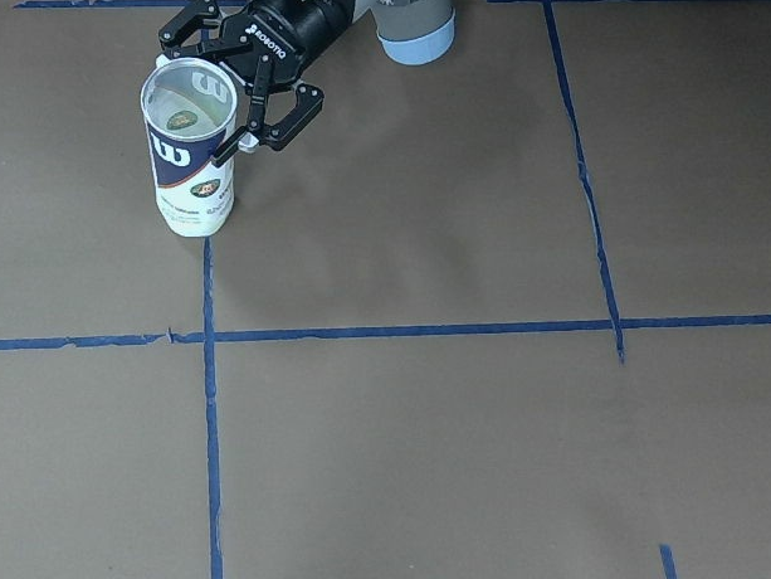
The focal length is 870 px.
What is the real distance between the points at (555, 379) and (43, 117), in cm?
58.4
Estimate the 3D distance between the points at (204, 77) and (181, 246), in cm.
20.3
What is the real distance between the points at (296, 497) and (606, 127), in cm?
52.6
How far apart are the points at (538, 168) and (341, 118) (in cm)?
21.7
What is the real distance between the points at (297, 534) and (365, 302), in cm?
22.7
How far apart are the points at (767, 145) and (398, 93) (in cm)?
40.9
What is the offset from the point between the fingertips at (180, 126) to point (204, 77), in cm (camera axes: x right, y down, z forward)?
1.9, -4.3, 1.0
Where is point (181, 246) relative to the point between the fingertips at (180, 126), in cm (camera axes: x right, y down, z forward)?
-1.4, 10.2, 14.9
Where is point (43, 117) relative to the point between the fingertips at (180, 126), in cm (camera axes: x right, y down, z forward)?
-16.6, -3.4, 20.0
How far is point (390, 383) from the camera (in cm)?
82.1
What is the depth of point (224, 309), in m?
0.845
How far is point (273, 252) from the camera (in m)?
0.876
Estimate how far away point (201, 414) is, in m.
0.806
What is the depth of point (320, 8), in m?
0.718
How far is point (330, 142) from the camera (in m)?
0.927
